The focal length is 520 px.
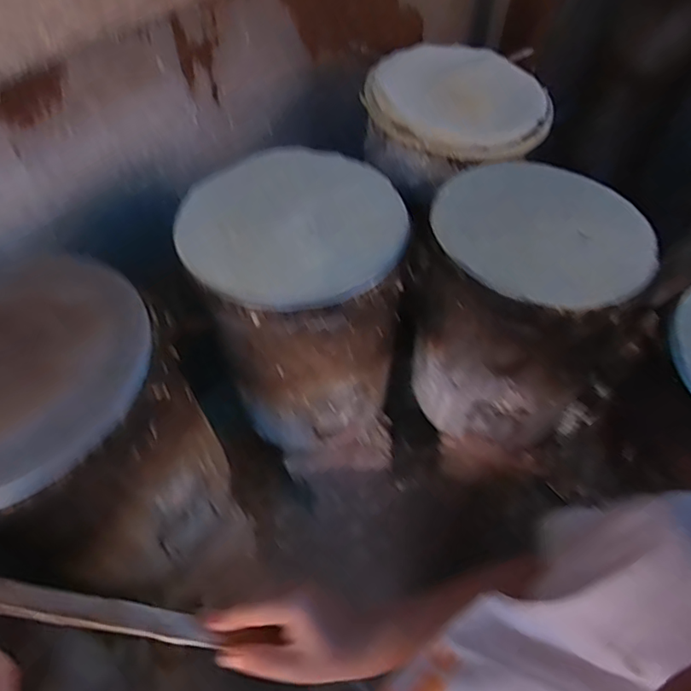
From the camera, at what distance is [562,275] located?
0.809 m

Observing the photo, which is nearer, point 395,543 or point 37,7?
point 37,7

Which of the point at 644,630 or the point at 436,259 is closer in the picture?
the point at 644,630

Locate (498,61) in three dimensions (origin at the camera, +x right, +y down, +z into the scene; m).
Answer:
(0.345, -0.638, 1.135)

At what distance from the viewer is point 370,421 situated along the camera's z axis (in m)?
1.160

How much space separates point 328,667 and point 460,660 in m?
0.146

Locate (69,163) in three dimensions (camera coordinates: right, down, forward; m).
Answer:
(-0.507, -0.336, 0.967)

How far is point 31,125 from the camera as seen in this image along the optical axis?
890 mm

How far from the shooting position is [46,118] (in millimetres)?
905

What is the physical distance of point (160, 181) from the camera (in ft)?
3.729

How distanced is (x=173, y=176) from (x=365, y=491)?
0.942 meters

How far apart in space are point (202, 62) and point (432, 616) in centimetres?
145.5

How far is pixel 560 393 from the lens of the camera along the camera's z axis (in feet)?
3.160

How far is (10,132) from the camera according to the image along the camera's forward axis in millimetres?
870

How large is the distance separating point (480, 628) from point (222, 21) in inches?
47.44

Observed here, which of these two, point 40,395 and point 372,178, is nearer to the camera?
point 40,395

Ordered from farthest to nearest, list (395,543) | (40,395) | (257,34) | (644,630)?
(395,543) > (257,34) > (40,395) > (644,630)

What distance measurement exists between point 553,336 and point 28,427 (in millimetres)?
740

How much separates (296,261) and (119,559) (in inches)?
21.30

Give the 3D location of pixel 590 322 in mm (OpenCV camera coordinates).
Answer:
(381, -37, 785)

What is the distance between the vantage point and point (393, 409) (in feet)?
5.099

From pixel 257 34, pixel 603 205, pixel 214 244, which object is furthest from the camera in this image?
pixel 257 34

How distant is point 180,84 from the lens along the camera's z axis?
1.084 metres
